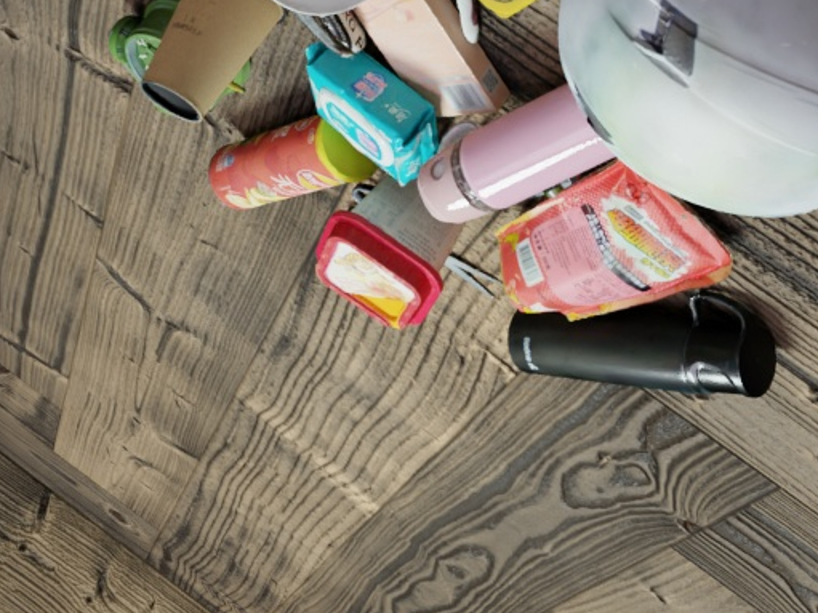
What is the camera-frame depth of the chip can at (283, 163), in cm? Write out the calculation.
Opposite edges: (213, 193), (366, 157)
Physical span parallel to the image plane ≈ 14.8 cm
Apparent span = √((366 - 213)² + (193 - 157)²) = 157 px
Focal length ≈ 1470 px
Distance from the camera = focal length × physical span / apparent span = 1470 × 14.8 / 157 = 138.6 cm
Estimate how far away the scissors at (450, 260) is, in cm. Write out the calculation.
Opposite edges: (351, 191), (498, 289)
Physical span parallel to the image plane ≈ 17.2 cm
Apparent span = √((498 - 351)² + (289 - 191)²) = 177 px
Distance from the camera = focal length × physical span / apparent span = 1470 × 17.2 / 177 = 142.8 cm
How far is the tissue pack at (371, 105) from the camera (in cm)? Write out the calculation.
Opposite edges: (304, 50), (435, 153)
Physical span parallel to the image plane ≈ 14.1 cm
Apparent span = √((435 - 304)² + (153 - 50)²) = 167 px
Distance from the camera = focal length × physical span / apparent span = 1470 × 14.1 / 167 = 124.1 cm
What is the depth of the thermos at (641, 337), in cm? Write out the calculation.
Opposite edges: (507, 330), (776, 349)
Physical span parallel to the image plane ≈ 23.7 cm
Apparent span = √((776 - 507)² + (349 - 330)²) = 270 px
Distance from the camera = focal length × physical span / apparent span = 1470 × 23.7 / 270 = 129.0 cm
